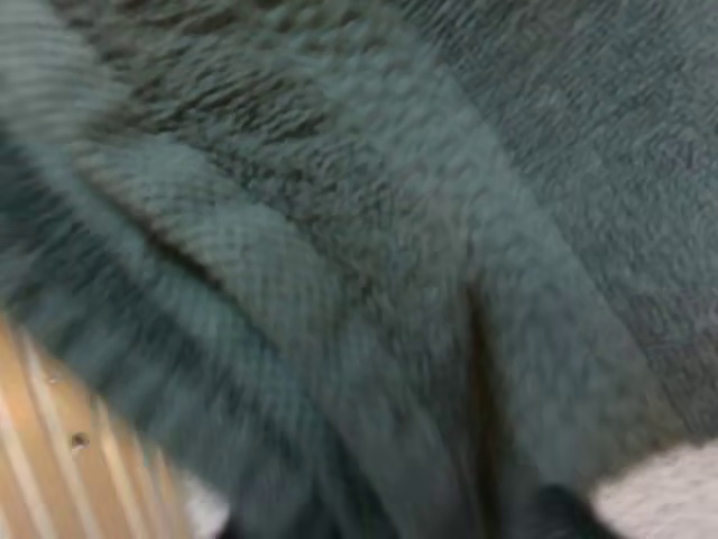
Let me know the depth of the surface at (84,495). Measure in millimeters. It's 260 mm away.
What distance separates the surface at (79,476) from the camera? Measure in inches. Around 10.1 in.
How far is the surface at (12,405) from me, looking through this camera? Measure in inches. 9.9 in from the camera.
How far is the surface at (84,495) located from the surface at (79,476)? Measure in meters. Around 0.008 m, point to point.
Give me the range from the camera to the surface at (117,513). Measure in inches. Depth: 10.2 in.
